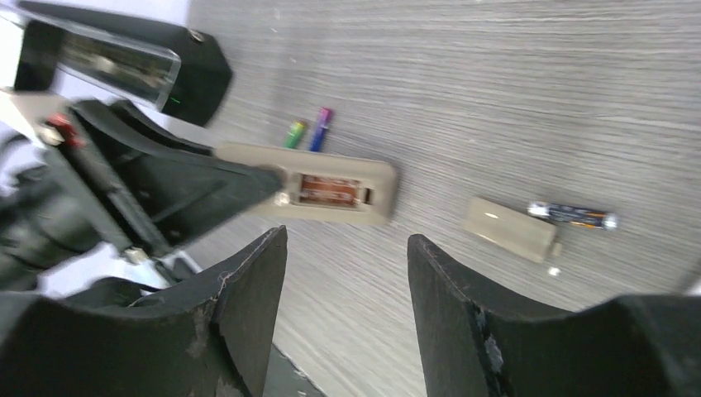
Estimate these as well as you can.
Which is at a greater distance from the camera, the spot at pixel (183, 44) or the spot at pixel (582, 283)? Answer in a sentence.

Of the spot at pixel (183, 44) and the spot at pixel (582, 283), the more remote from the camera is the spot at pixel (183, 44).

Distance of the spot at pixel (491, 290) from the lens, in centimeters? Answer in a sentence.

In camera coordinates, the spot at pixel (491, 290) has a depth of 8.6 cm.

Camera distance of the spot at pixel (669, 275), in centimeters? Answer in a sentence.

Measured from the camera, the spot at pixel (669, 275) is 17.5 cm away.

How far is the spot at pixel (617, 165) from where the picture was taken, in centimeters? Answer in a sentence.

The photo places the spot at pixel (617, 165) at a depth of 19.0 cm.

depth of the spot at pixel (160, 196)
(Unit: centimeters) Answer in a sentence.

The camera is separated from the spot at pixel (160, 196) by 22.1 cm.

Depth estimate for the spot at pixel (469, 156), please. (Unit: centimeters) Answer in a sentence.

The spot at pixel (469, 156) has a depth from the camera of 24.4 cm.

